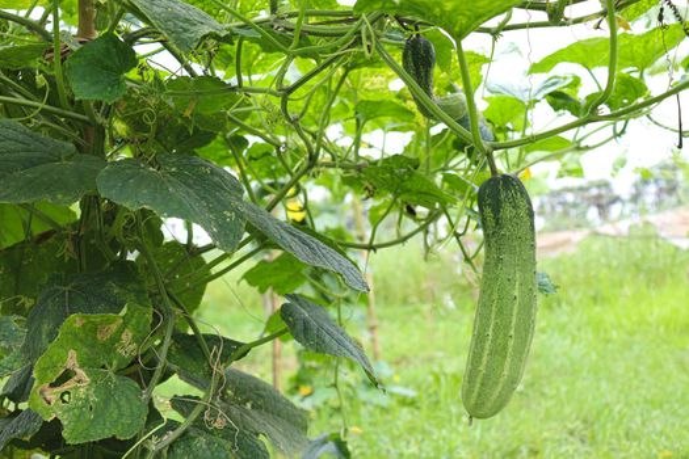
Query: Range to the leaf with holes at (x=93, y=375)?
1) 69.4 cm
2) 107.9 cm
Result: 2) 107.9 cm
Query: Give me the range from the camera to the cucumber at (x=501, y=298).
1) 230.7 cm
2) 113.7 cm
Result: 2) 113.7 cm
Query: Where along the depth axis is the large green leaf at (x=213, y=207), counting from the camera?
1) 106.3 cm
2) 331.2 cm
3) 187.6 cm
Result: 1) 106.3 cm
Query: If I drew a straight line from the cucumber at (x=501, y=298) to the large green leaf at (x=213, y=207), how long would it be?
1) 13.1 cm
2) 53.6 cm
3) 108.6 cm
4) 26.5 cm
Result: 4) 26.5 cm
